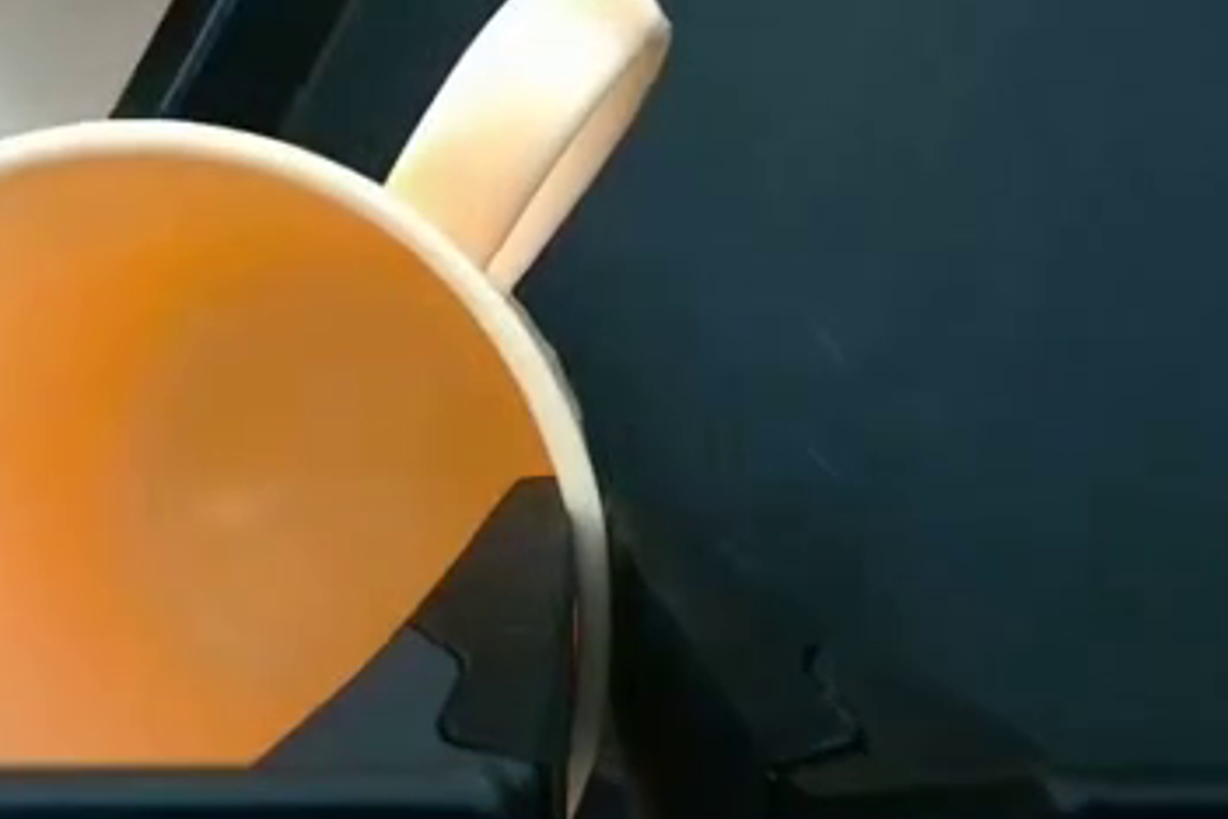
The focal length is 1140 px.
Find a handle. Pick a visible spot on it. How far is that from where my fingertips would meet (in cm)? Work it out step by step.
Where the fingertips would meet: at (587, 532), depth ≈ 11.0 cm
Handle: at (537, 99), depth ≈ 12.0 cm
Ahead = object depth − fingertip depth = 12.0 − 11.0 = 1.0 cm
Right of the fingertips ≈ -0.4 cm
Down from the fingertips ≈ -4.4 cm
Distance = √(ahead² + right² + down²) = √(1.0² + (-0.4)² + (-4.4)²) = 4.5 cm
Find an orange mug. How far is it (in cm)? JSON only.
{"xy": [141, 397], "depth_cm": 14.5}
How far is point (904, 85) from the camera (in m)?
0.215
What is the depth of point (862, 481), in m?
0.211
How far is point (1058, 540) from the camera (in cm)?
20.9
